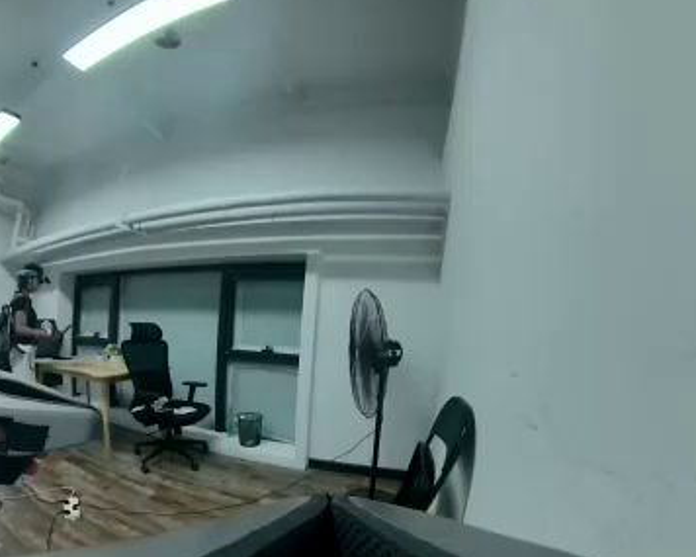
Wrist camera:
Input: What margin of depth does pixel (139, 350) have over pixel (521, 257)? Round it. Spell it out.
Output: One hundred forty-two centimetres
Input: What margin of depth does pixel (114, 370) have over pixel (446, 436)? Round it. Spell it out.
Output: One hundred eleven centimetres
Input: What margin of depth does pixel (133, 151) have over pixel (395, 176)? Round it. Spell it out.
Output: Sixty-six centimetres
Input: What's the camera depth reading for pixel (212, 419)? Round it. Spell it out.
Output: Two hundred fifty-five centimetres
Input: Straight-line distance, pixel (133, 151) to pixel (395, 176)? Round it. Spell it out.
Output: Two hundred ninety-three centimetres
